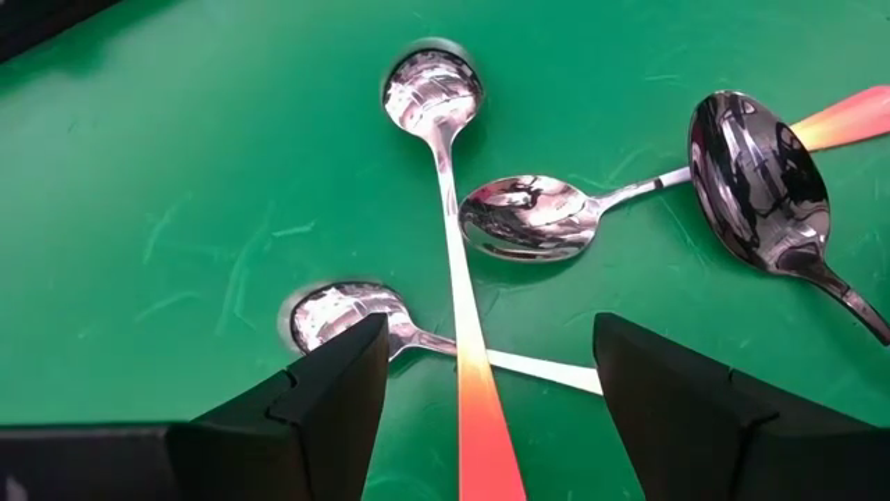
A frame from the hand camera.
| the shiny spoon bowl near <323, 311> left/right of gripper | left |
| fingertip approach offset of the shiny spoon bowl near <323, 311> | 4.3cm |
